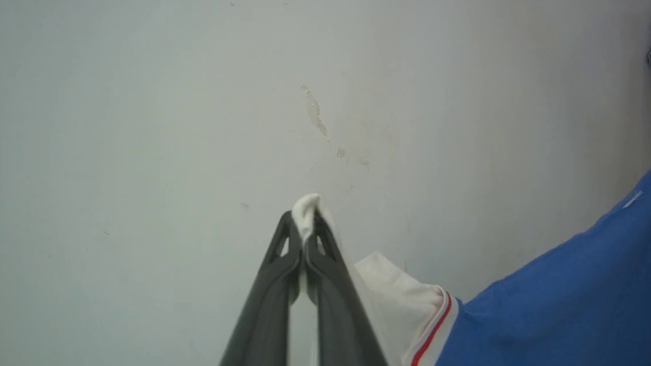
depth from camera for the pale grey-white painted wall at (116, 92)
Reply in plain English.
Somewhere near 30.8 cm.
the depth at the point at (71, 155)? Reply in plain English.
The depth is 29.4 cm.
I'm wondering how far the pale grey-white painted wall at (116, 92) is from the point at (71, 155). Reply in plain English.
My estimate is 8.5 cm.
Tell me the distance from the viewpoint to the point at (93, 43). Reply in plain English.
About 29.8 cm.
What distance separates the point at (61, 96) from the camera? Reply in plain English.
Roughly 28.9 cm.
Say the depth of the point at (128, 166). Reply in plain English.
The depth is 31.2 cm.
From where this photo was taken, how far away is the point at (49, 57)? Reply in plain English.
Around 28.4 cm.
